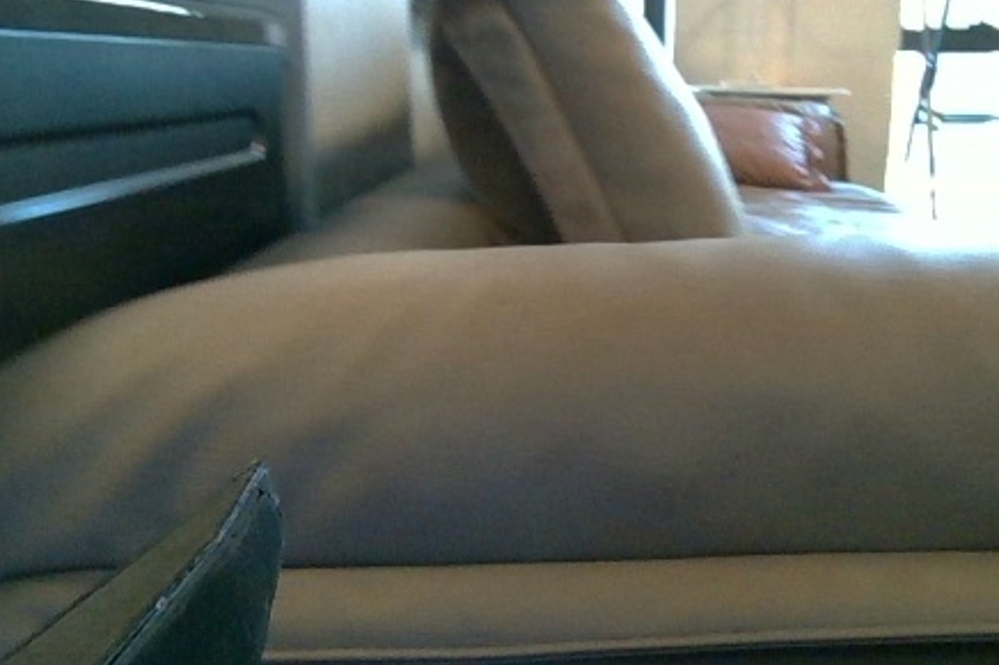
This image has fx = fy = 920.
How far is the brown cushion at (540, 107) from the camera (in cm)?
64.9
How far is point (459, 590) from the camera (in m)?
0.283
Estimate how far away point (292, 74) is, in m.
0.766
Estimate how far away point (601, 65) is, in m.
0.593
